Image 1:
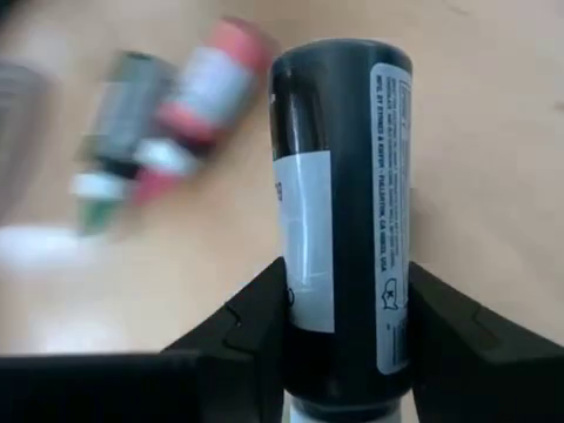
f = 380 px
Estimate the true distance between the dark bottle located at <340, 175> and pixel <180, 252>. Straight-line distance, the dark bottle located at <340, 175> to pixel <180, 252>: 18.6cm.
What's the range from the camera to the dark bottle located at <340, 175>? The scene depth at the dark bottle located at <340, 175> is 7.3cm.
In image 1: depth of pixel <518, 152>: From where the picture was taken, pixel <518, 152> is about 16.4cm away.
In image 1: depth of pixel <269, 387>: The camera is separated from pixel <269, 387> by 7.0cm.
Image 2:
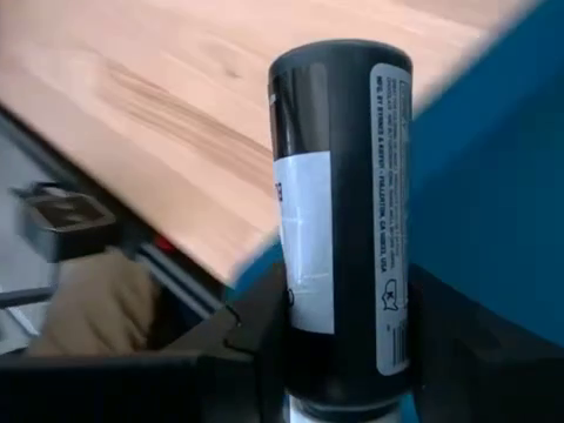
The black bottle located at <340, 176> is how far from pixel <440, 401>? From pixel <440, 401> to the black bottle located at <340, 176> it is 4.7cm.
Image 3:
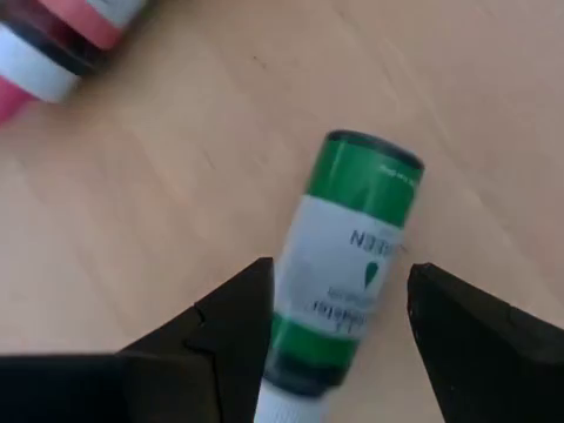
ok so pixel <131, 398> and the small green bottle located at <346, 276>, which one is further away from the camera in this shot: Out of pixel <131, 398> and the small green bottle located at <346, 276>, the one further from the camera is the small green bottle located at <346, 276>.
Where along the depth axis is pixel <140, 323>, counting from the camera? Pixel <140, 323> lies at roughly 15.8cm from the camera.
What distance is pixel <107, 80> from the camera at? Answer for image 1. The photo places pixel <107, 80> at a depth of 31.0cm.
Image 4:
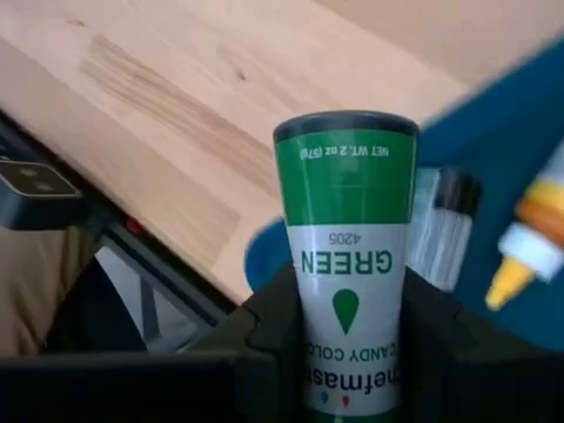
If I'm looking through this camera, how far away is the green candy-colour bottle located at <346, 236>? In camera coordinates, the green candy-colour bottle located at <346, 236> has a depth of 7.4cm.
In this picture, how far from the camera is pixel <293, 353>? From the viewpoint of this photo, pixel <293, 353> is 7.1cm away.
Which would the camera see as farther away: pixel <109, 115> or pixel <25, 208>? Ranking pixel <109, 115> and pixel <25, 208> by depth, the farther comes out as pixel <109, 115>.
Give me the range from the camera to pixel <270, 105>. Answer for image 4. The depth of pixel <270, 105> is 25.2cm.
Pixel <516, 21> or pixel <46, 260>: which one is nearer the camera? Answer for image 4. From the camera's viewpoint, the closer of pixel <516, 21> and pixel <46, 260> is pixel <516, 21>.
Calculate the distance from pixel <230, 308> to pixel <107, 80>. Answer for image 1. The estimated distance from pixel <107, 80> to pixel <230, 308> is 29.5cm.
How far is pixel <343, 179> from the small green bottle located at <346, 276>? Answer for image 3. The distance from pixel <343, 179> to the small green bottle located at <346, 276> is 2.9cm.
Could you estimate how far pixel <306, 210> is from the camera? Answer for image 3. The photo places pixel <306, 210> at a depth of 11.8cm.
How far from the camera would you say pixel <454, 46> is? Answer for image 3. Pixel <454, 46> has a depth from the camera of 14.3cm.
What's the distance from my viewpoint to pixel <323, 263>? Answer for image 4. From where the picture was taken, pixel <323, 263> is about 7.6cm away.
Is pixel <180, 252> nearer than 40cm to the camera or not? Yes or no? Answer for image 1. yes
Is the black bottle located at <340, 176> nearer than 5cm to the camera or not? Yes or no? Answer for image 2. no
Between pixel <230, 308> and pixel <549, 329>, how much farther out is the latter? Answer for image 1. The front-to-back separation from pixel <230, 308> back to pixel <549, 329> is 7.2cm.
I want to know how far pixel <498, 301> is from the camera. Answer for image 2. From the lens, pixel <498, 301> is about 16.7cm away.
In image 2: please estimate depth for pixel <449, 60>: From the lens, pixel <449, 60> is about 16.5cm away.
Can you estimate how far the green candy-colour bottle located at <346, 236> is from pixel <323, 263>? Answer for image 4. In the real scene, pixel <323, 263> and the green candy-colour bottle located at <346, 236> are separated by 0.7cm, point to point.
